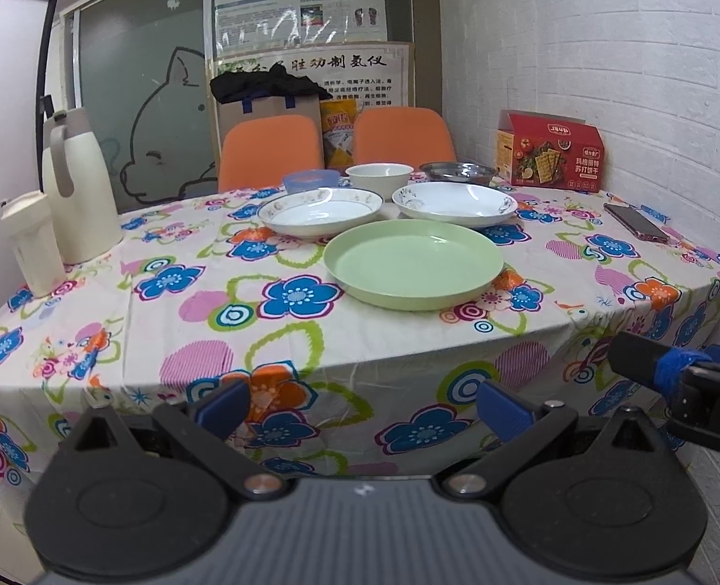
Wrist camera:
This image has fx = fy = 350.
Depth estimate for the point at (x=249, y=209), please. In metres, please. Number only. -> 0.578
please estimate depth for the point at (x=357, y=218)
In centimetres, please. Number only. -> 40.8
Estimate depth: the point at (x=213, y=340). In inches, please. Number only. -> 10.5
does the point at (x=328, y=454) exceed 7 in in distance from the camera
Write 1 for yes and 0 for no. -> 1
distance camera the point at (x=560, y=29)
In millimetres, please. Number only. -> 598
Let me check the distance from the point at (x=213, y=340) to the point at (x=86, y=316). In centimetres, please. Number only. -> 19.7
